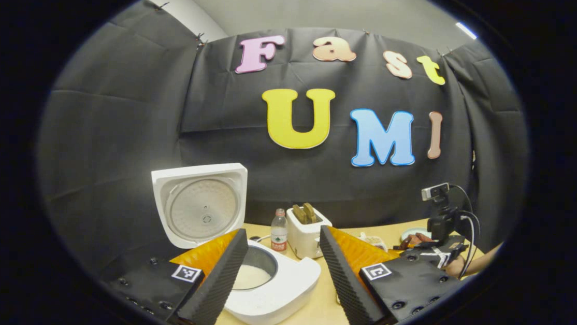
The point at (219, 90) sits 79.6 centimeters from the camera.
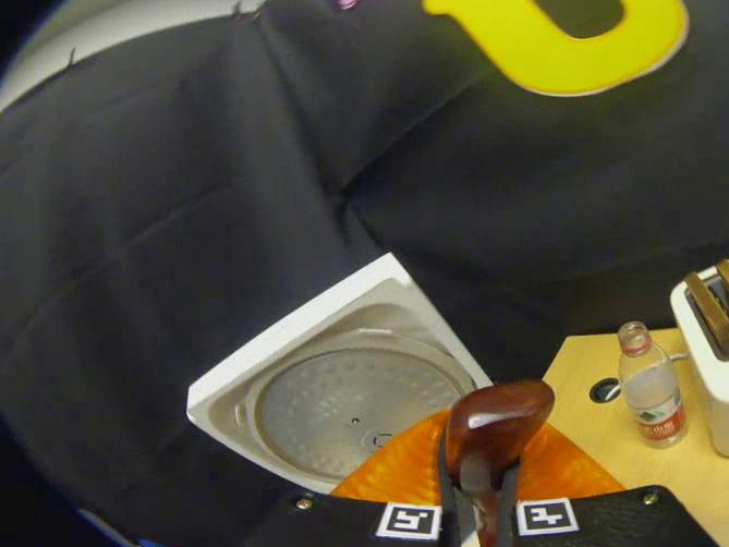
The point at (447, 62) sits 42.6 centimeters from the camera.
